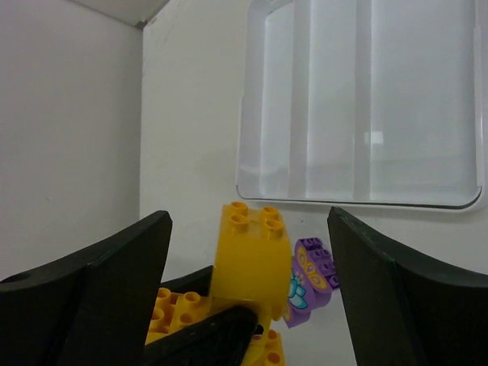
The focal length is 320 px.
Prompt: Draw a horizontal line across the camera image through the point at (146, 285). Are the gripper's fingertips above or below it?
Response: above

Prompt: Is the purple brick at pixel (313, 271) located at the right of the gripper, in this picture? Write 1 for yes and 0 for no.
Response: 1

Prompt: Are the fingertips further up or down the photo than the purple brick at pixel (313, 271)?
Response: up

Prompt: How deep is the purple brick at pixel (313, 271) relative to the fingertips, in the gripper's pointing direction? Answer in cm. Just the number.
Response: 5.3

